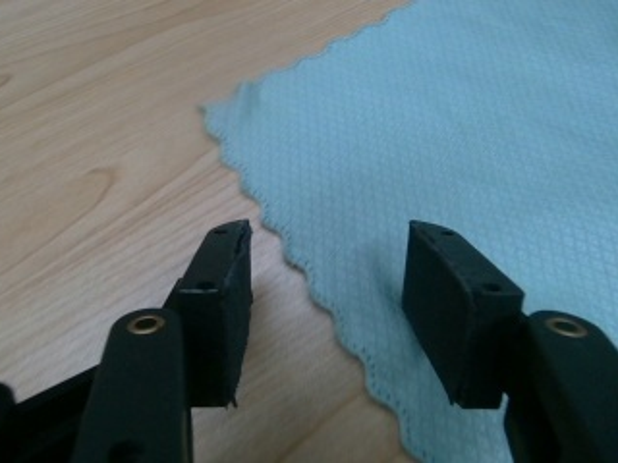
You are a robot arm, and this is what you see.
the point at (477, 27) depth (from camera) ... 15.9 cm.
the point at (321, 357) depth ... 10.6 cm.
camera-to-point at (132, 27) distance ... 16.1 cm.
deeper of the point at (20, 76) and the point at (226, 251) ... The point at (20, 76).
